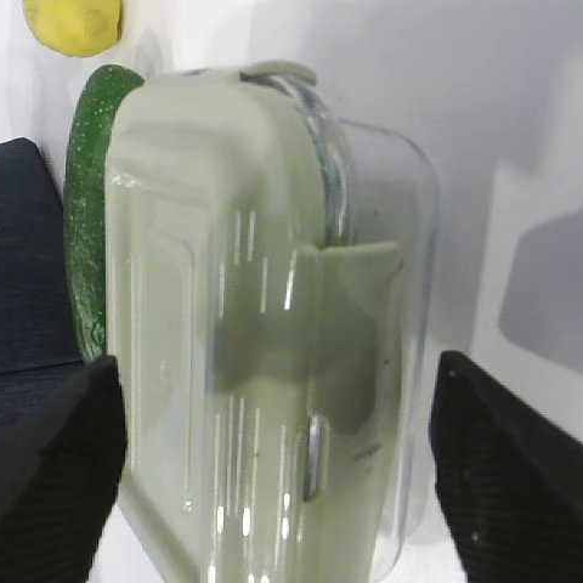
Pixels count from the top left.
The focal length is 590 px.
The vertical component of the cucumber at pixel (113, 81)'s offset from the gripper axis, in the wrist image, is thirty-eight millimetres up.
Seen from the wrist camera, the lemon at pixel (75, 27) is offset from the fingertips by ninety-six millimetres left.
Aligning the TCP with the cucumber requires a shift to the left.
